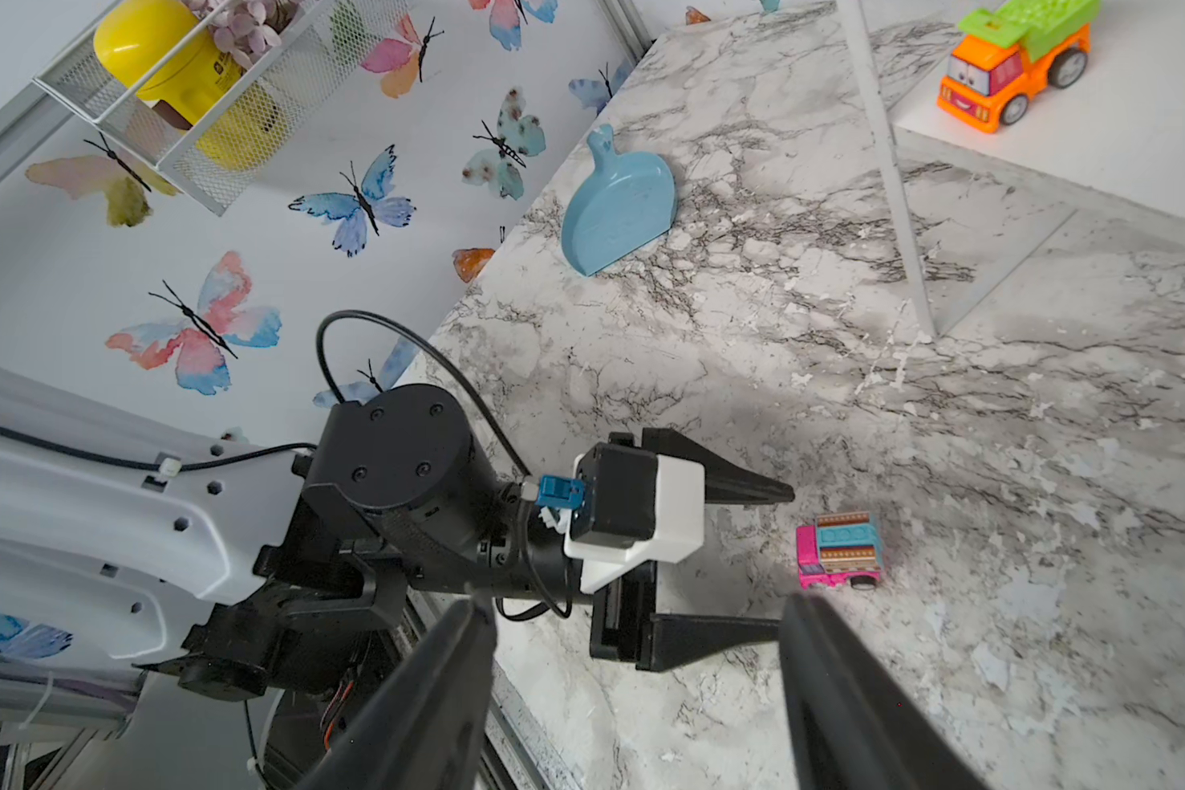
object width the pink toy truck at pixel 839,551: 42 mm
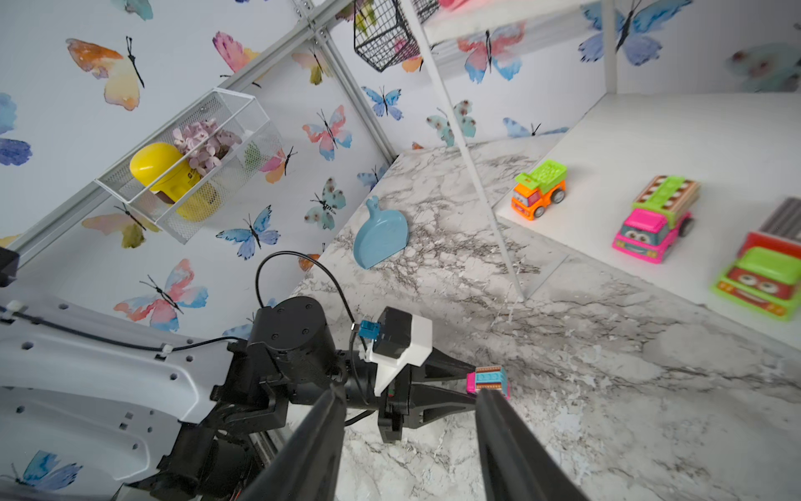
object width the truck at pixel 660,220: 41 mm
